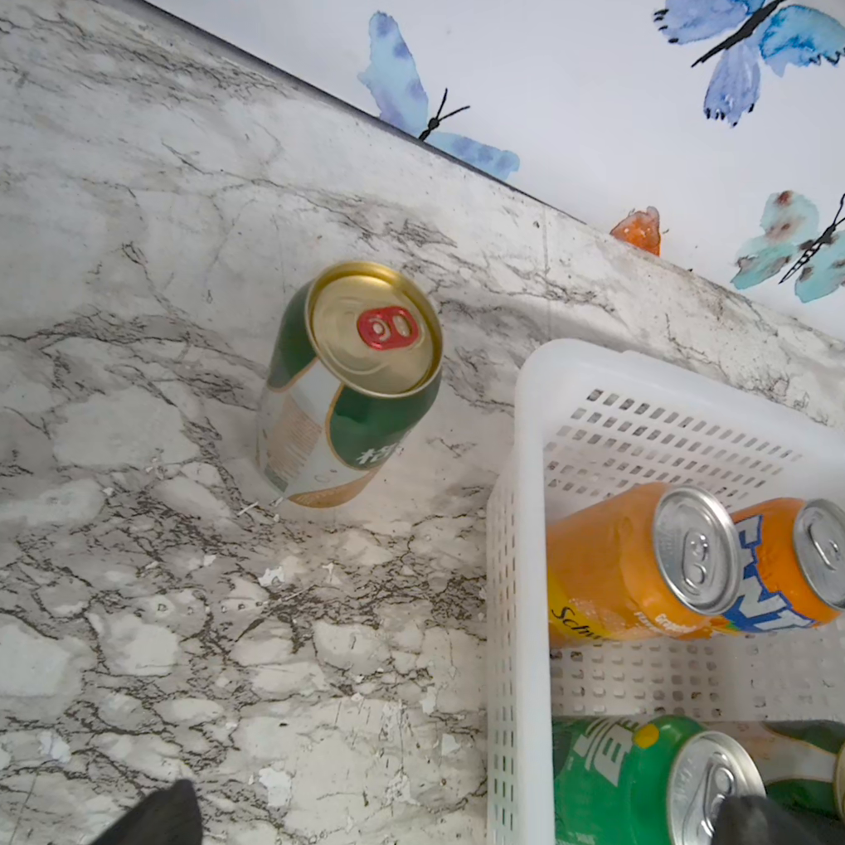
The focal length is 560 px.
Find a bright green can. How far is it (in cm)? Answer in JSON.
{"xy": [643, 774], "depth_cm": 20.3}
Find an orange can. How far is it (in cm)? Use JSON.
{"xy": [643, 564], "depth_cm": 22.6}
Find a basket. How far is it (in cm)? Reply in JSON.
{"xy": [621, 419], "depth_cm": 29.9}
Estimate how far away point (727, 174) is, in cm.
44.4
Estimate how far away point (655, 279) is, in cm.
47.9
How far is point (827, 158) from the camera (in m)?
0.433
